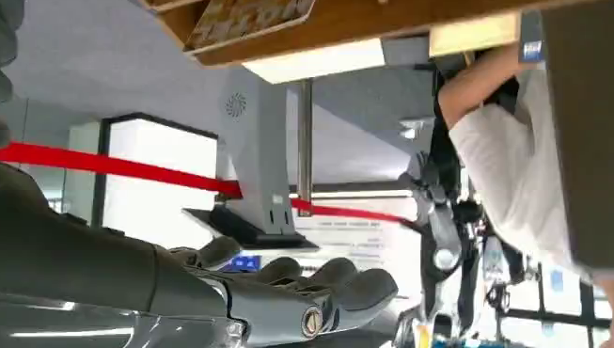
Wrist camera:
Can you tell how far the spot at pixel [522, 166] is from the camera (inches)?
30.7 in
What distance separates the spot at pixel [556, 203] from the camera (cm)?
73.3 cm
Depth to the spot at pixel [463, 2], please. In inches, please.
6.2 in
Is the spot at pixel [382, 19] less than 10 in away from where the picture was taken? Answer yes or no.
yes
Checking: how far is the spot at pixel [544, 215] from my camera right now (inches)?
29.4 in
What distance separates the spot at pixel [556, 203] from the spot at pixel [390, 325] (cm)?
769.7 cm
